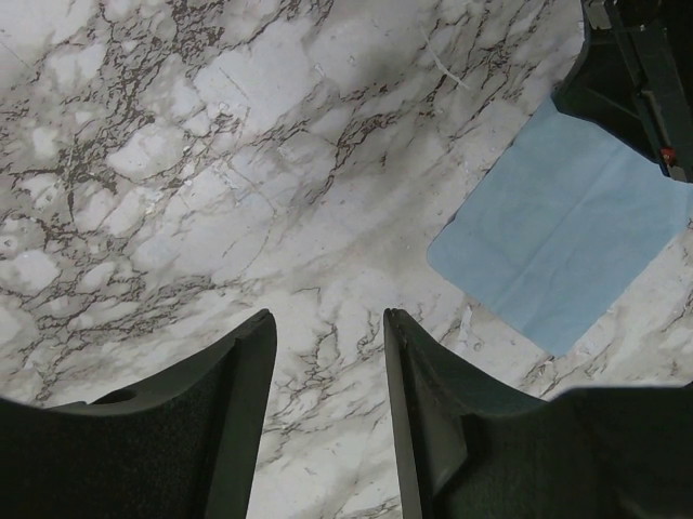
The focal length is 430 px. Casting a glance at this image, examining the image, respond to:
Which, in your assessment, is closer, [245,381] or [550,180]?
[245,381]

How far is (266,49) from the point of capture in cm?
21.0

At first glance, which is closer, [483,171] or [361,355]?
[483,171]

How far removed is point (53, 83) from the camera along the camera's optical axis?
0.659 ft

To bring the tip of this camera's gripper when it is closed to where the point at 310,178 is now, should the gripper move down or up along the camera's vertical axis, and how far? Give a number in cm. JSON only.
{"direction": "up", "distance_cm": 6.6}

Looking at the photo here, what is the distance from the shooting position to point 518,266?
0.888 feet

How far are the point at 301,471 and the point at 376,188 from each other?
206 mm

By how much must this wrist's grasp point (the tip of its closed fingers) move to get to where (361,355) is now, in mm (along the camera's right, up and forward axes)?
(14, -40, 126)

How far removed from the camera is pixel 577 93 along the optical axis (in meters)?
0.211

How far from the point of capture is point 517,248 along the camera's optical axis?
0.266 m

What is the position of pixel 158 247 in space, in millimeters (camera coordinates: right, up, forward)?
(-106, 10, 234)

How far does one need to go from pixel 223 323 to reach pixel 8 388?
0.432ft

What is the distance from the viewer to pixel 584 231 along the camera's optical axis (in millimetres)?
269

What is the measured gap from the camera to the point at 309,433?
0.952 feet

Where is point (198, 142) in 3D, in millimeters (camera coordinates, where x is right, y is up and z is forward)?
(-79, 64, 219)

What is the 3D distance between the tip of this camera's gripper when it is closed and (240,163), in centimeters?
11.7

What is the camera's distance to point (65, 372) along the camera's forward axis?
0.250m

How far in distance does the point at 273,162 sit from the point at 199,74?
0.055m

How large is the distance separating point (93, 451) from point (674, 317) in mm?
367

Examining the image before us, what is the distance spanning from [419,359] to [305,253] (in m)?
0.159

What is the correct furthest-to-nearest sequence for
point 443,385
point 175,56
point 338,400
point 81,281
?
1. point 338,400
2. point 81,281
3. point 175,56
4. point 443,385

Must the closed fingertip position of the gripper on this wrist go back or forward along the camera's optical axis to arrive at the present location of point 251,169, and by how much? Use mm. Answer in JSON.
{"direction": "forward", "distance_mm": 78}

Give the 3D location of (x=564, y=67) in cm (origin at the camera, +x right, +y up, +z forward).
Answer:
(11.9, 11.0, 23.4)

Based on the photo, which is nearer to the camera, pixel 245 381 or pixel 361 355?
pixel 245 381

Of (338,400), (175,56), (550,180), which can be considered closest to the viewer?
(175,56)

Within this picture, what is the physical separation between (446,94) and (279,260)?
0.130 metres

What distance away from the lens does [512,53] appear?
0.227 meters
